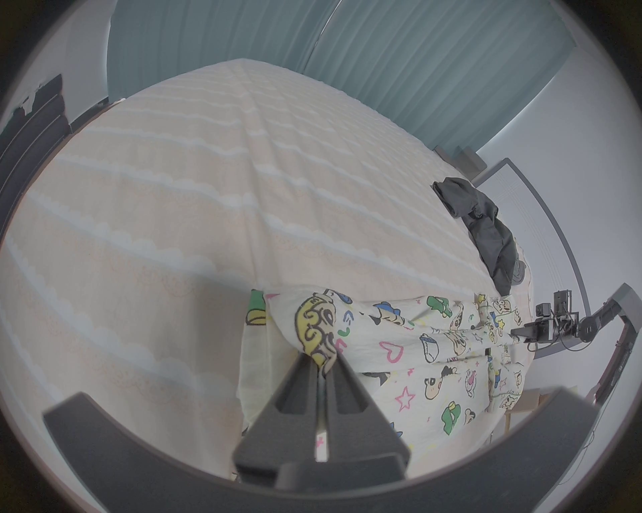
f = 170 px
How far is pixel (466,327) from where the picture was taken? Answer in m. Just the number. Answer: 0.217
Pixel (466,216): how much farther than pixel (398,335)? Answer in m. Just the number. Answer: 0.347
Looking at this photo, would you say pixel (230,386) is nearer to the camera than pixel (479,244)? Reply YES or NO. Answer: YES.
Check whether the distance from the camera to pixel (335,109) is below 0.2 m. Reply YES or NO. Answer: NO.
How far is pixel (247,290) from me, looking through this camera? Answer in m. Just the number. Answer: 0.129
